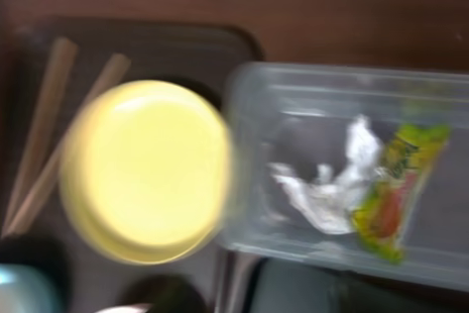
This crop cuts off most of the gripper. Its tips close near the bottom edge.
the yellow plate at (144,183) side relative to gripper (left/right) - Left
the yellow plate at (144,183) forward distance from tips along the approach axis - 24.7 cm
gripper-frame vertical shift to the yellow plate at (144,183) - Down by 7.8 cm
